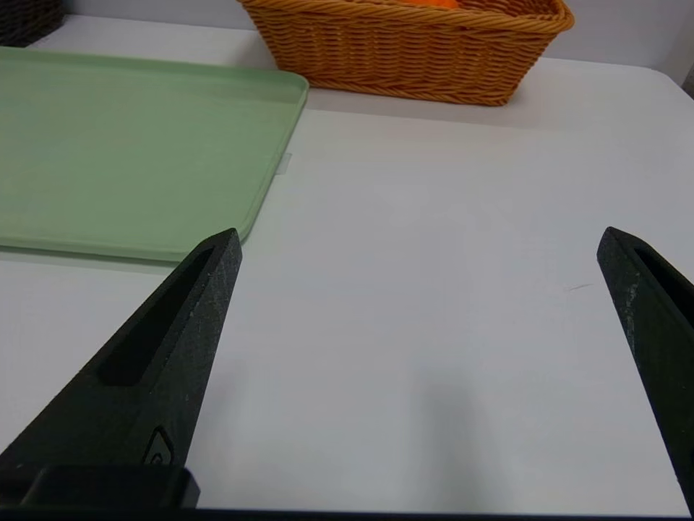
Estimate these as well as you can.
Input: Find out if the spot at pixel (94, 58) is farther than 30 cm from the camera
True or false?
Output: True
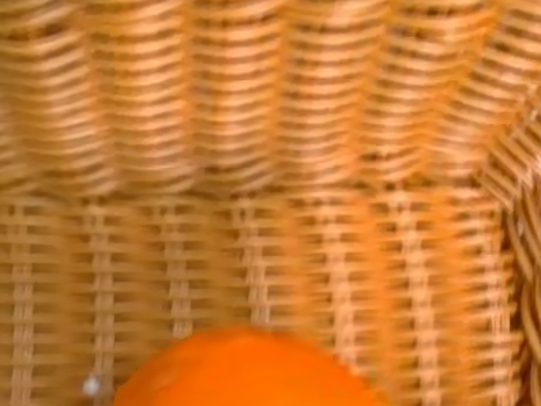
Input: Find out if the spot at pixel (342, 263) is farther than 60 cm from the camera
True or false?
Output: False
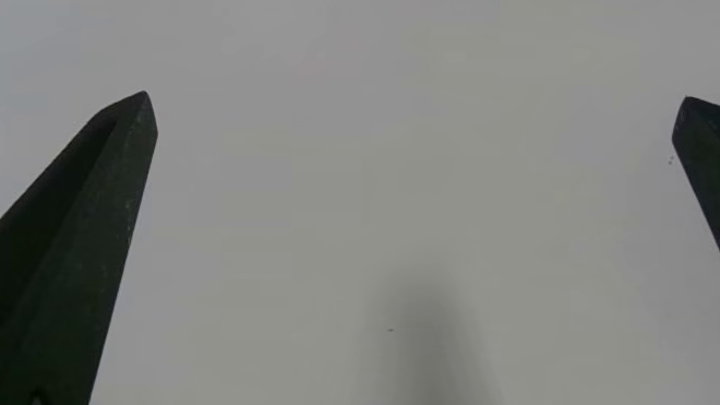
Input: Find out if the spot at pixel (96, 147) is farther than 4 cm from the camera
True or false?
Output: True
